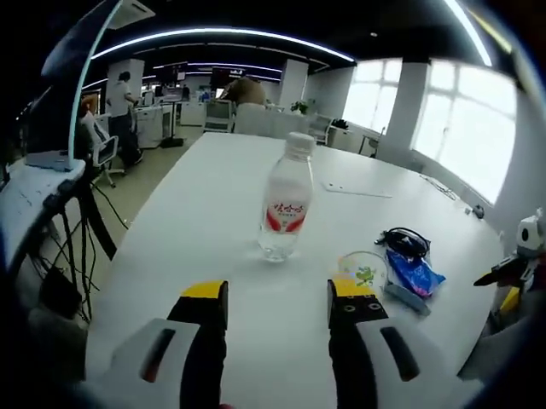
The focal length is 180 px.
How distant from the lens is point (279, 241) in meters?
0.227

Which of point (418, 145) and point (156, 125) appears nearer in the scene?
point (418, 145)

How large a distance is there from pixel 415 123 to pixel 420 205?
2.549 metres

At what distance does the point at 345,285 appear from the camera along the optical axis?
0.300 ft

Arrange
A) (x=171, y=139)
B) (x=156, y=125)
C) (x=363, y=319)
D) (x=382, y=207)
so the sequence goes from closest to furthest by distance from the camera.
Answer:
(x=363, y=319) < (x=382, y=207) < (x=156, y=125) < (x=171, y=139)

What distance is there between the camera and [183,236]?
9.99 inches

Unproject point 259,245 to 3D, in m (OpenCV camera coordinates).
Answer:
(-0.027, 0.061, 0.251)

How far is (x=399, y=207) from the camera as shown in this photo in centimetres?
51.4

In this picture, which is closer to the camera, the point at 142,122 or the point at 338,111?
the point at 142,122

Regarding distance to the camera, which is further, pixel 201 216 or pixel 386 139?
pixel 386 139

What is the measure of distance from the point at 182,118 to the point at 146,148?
2.229m

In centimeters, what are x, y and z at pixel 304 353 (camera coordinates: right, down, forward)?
(2.7, 16.1, 14.1)

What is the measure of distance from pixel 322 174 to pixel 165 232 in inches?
20.09

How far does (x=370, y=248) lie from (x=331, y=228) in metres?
0.091

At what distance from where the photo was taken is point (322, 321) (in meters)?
0.179

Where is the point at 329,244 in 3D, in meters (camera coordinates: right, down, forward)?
(0.090, 0.073, 0.306)

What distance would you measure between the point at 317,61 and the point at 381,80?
2.612m

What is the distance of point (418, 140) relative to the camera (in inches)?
84.08

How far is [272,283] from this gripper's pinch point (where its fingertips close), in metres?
0.110

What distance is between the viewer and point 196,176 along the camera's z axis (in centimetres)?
43.0

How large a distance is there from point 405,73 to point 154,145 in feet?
16.009

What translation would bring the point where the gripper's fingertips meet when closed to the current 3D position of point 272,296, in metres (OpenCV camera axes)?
(-0.005, 0.065, 0.078)

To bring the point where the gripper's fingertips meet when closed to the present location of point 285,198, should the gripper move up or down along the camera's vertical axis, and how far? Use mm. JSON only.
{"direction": "up", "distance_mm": 56}

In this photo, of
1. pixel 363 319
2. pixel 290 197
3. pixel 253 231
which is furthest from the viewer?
pixel 253 231

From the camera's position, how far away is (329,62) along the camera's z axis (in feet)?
13.348

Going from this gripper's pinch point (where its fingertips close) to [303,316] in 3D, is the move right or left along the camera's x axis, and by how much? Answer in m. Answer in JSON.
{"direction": "right", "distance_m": 0.032}

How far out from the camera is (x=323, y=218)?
0.374m
